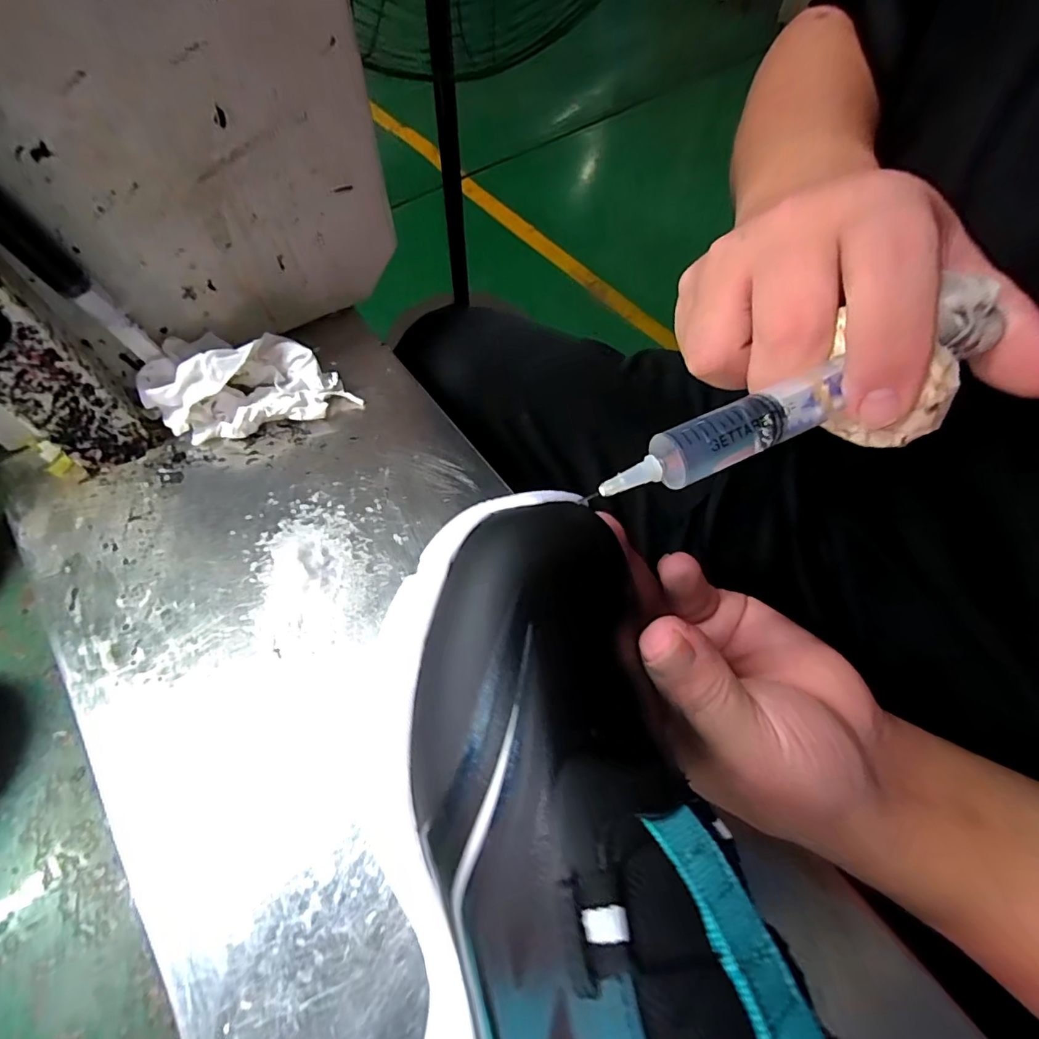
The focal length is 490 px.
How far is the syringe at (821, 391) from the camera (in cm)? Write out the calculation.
Edge pixels: (587, 498), (1000, 310)
True size ≈ 12.8 cm
Apparent size = sqrt((1000 - 587)^2 + (498 - 310)^2) = 454 px
Distance = focal length * true size / apparent size = 490 * 12.8 / 454 = 13.8 cm
